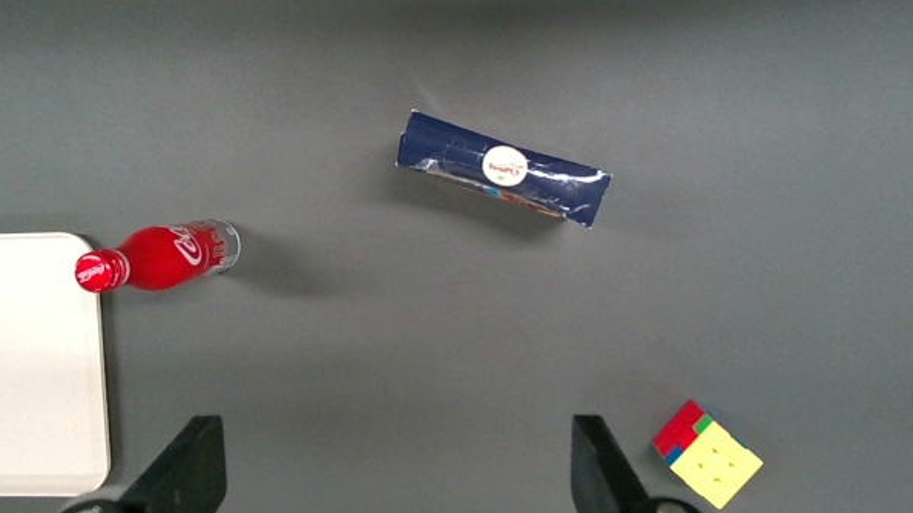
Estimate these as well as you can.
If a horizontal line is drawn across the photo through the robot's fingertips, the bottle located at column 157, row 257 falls above it.
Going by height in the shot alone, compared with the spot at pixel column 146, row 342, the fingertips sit lower.
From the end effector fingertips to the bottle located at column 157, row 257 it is 14 in.
